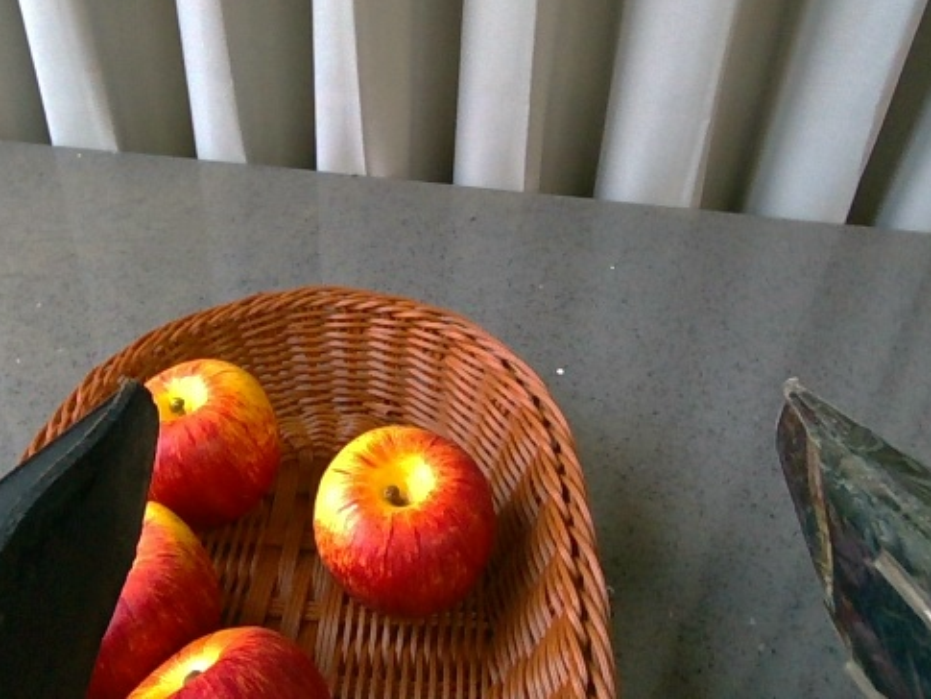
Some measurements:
Does the wicker basket seen at 555,450 lie left or right of the jaws?
Right
Along the approach axis, how far is the wicker basket seen at 555,450 ahead of the jaws, in cm? Roughly is fine.
16 cm
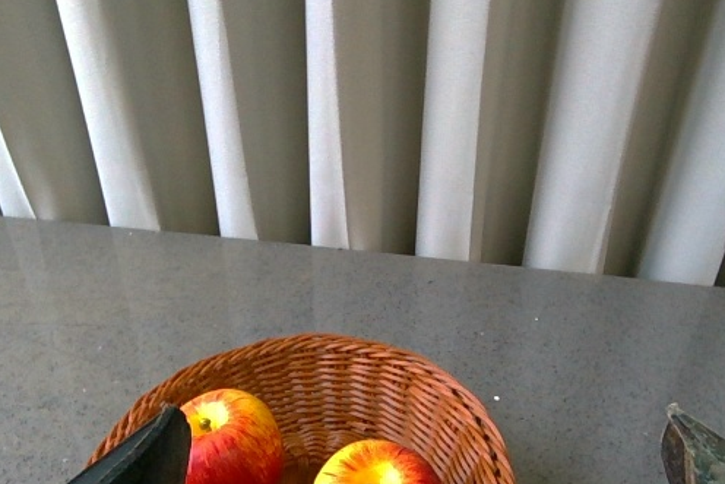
Does the woven wicker basket seen at 494,458 lie left or right of the jaws?
Right
Along the approach axis, how far is the woven wicker basket seen at 494,458 ahead of the jaws, in cm? Roughly is fine.
16 cm
